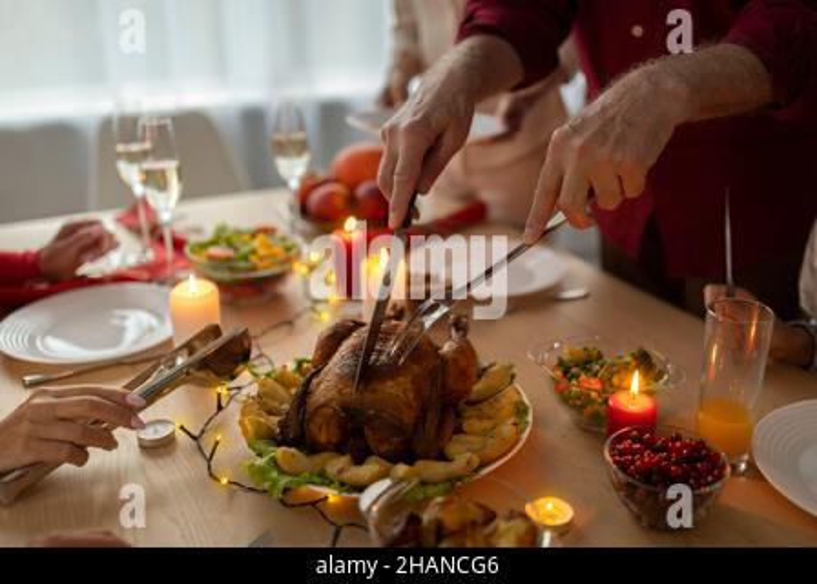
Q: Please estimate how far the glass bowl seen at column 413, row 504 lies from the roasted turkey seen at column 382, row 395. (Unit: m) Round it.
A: 0.14 m
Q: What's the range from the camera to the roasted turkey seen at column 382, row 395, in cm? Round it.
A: 144 cm
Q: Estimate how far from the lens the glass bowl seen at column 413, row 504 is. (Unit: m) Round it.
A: 1.36 m
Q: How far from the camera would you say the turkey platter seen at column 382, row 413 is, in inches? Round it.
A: 57 in
